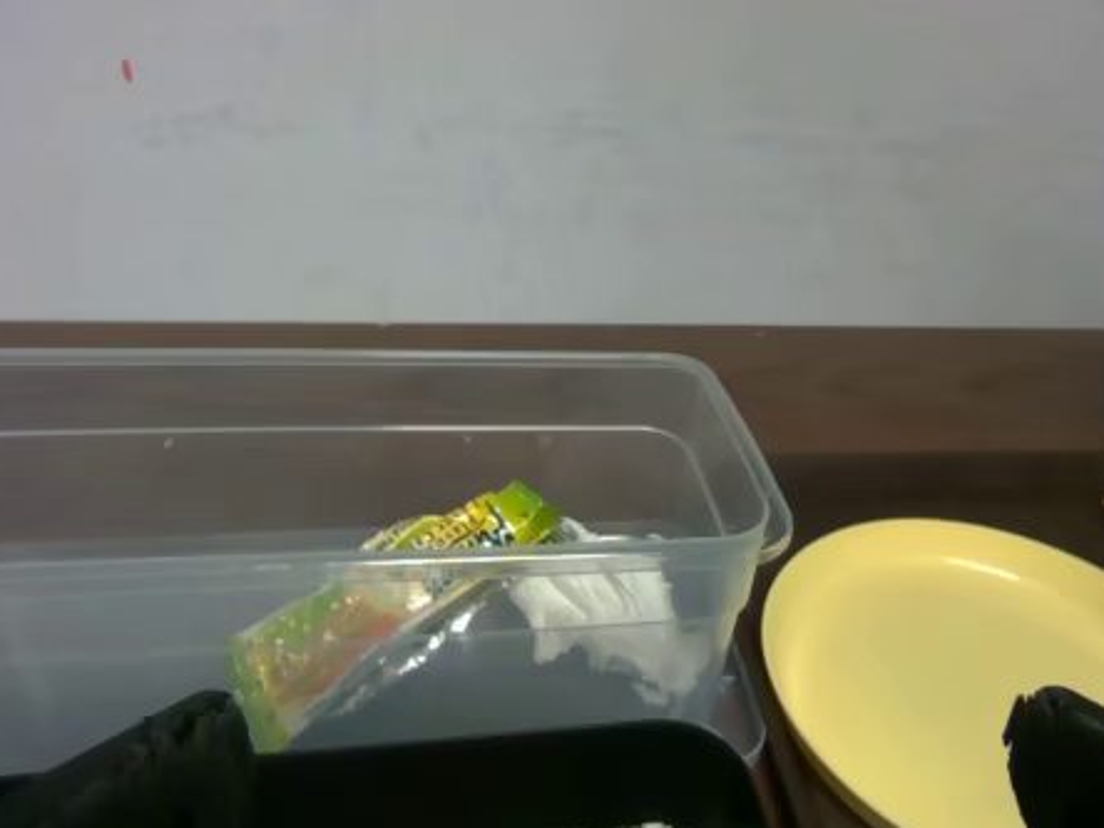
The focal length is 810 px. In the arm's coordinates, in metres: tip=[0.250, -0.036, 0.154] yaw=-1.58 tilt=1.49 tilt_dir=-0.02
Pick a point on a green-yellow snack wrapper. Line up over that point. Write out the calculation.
Green-yellow snack wrapper: pixel (299, 657)
Going straight down, the gripper lands: below the picture
Error right in the picture ≈ -0.087 m
Error up in the picture ≈ 0.108 m
Picture right, in the arm's axes = (cos(yaw), sin(yaw)) = (cos(-1.58), sin(-1.58)) = (-0.009, -1.000)
Picture up, in the arm's axes = (-sin(yaw), cos(yaw)) = (1.000, -0.009)
Move = error right · picture right + error up · picture up = -0.087 · (-0.009, -1.000) + 0.108 · (1.000, -0.009) = (0.109, 0.086) m
Goal = tip + move = (0.250, -0.036) + (0.109, 0.086) = (0.359, 0.050) m
Length of the move = √(0.109² + 0.086²) = 0.139 m
Lined up to begin with (within 0.02 m)? 0.139 ≥ 0.02, so no
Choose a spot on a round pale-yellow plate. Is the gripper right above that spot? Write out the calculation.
Round pale-yellow plate: pixel (933, 617)
Going straight down, the gripper lands: below the picture
Error right in the picture ≈ 0.150 m
Error up in the picture ≈ 0.201 m
Picture right, in the arm's axes = (cos(yaw), sin(yaw)) = (cos(-1.58), sin(-1.58)) = (-0.009, -1.000)
Picture up, in the arm's axes = (-sin(yaw), cos(yaw)) = (1.000, -0.009)
Move = error right · picture right + error up · picture up = 0.150 · (-0.009, -1.000) + 0.201 · (1.000, -0.009) = (0.200, -0.152) m
Goal = tip + move = (0.250, -0.036) + (0.200, -0.152) = (0.450, -0.188) m
Length of the move = √(0.200² + (-0.152)²) = 0.251 m
Lined up (within 0.02 m)? 0.251 ≥ 0.02, so no
